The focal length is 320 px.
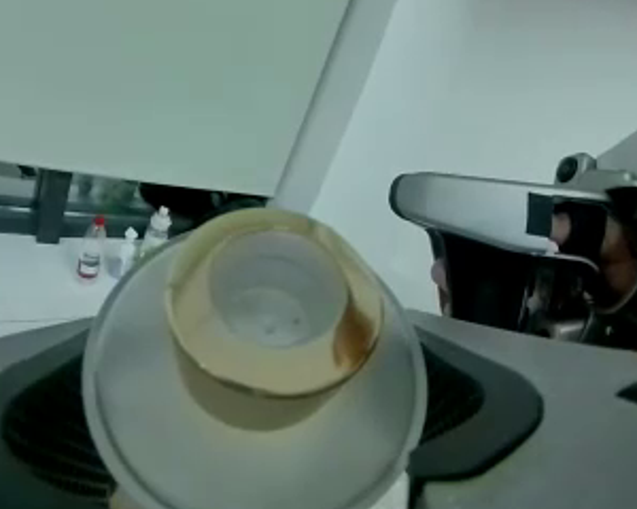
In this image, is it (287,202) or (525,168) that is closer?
(287,202)

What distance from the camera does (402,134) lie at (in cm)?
166.8

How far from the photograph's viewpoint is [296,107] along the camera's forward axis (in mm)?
1247

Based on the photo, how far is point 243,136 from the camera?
3.708 feet

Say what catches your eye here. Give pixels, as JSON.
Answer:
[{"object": "small container", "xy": [262, 336]}]

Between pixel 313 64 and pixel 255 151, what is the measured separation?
1.476 ft

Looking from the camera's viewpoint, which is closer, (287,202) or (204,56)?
(204,56)

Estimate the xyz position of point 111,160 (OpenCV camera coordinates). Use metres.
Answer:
(-0.617, -0.258, 0.801)

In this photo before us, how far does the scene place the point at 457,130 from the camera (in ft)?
6.75

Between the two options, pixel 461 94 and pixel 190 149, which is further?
pixel 461 94

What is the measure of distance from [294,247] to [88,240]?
90.5 centimetres

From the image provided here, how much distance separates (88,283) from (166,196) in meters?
0.67

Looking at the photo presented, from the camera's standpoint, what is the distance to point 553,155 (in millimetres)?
1837

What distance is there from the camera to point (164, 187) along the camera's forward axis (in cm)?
135.7

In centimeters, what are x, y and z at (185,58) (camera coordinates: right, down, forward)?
(-39.1, -58.1, 78.0)

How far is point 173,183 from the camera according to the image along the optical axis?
101.8cm

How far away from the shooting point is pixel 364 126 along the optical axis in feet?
4.39

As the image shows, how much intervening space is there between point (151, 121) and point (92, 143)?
19.5cm
